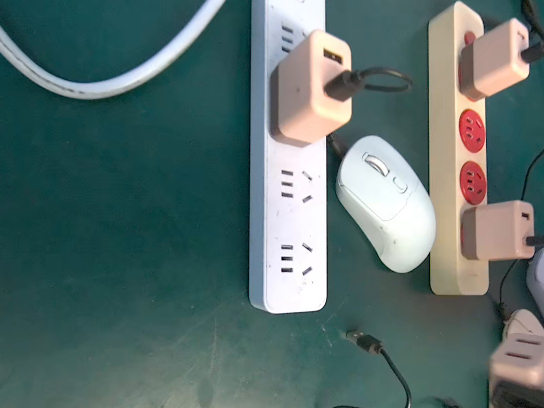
Planning a pinch grasp: is the pale blue mouse narrower than the 3 cm finger gap? Return a boolean. Answer: False
I need the length of the pale blue mouse. Answer: Roughly 9.5 cm.
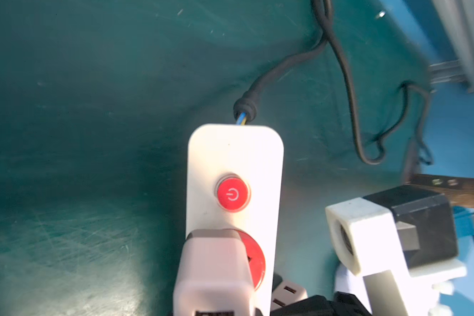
Planning a pinch grasp: is the red power button narrower than the 3 cm finger gap? Return a boolean. Answer: True
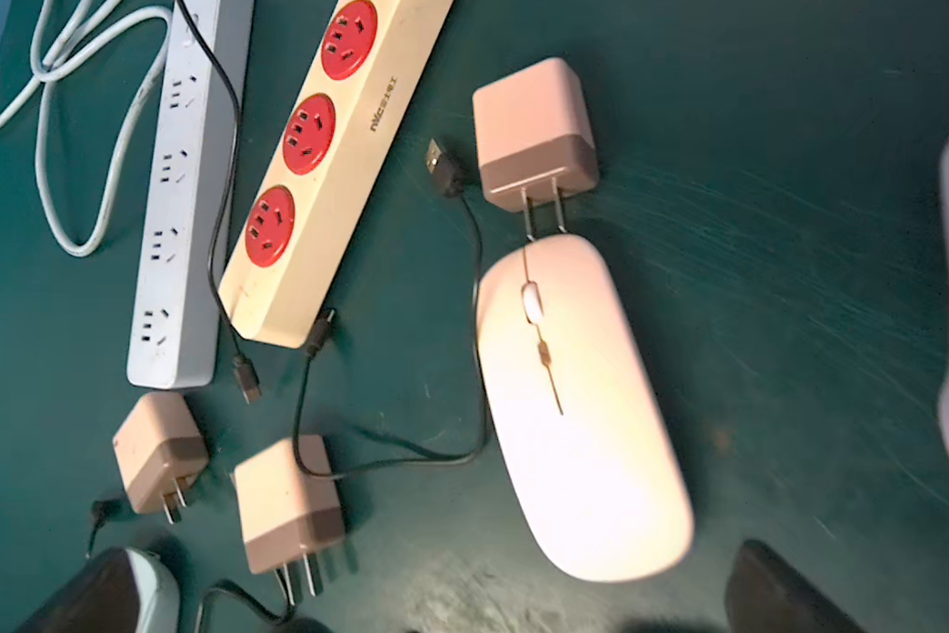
Planning a pinch grasp: is the loose pink plug cube narrower than the 3 cm finger gap? Return a boolean. Answer: False
